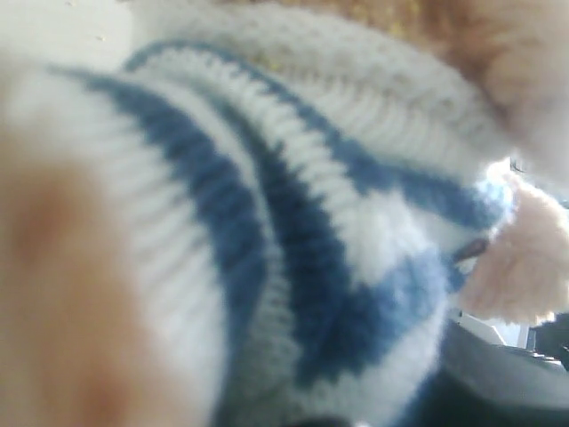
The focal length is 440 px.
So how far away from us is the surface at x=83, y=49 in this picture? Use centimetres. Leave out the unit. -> 22.0
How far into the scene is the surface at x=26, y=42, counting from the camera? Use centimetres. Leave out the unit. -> 19.7
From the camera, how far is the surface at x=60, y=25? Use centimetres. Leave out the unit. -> 21.1
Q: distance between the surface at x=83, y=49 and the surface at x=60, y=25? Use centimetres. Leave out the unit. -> 1.4
